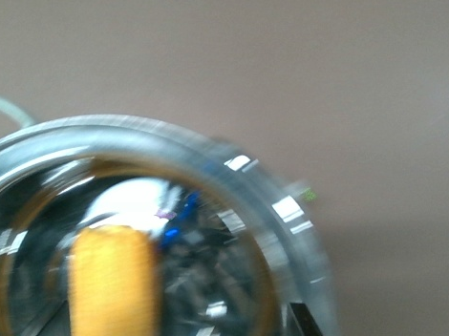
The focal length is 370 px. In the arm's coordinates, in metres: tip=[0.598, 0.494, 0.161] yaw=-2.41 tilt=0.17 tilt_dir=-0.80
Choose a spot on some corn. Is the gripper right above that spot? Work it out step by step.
Corn: at (113, 308)
Spot straight below the gripper: (190, 271)
Error right in the image ≈ -0.043 m
Error up in the image ≈ -0.013 m
Image right, in the arm's axes = (cos(yaw), sin(yaw)) = (cos(-2.41), sin(-2.41)) = (-0.744, -0.668)
Image up, in the arm's axes = (-sin(yaw), cos(yaw)) = (0.668, -0.744)
Move = error right × image right + error up × image up = -0.043 × (-0.744, -0.668) + (-0.013) × (0.668, -0.744) = (0.023, 0.038) m
New position = tip + move = (0.598, 0.494) + (0.023, 0.038) = (0.621, 0.532) m
Distance to move = √(0.023² + 0.038²) = 0.044 m
Lined up (within 0.02 m)? 0.044 ≥ 0.02, so no
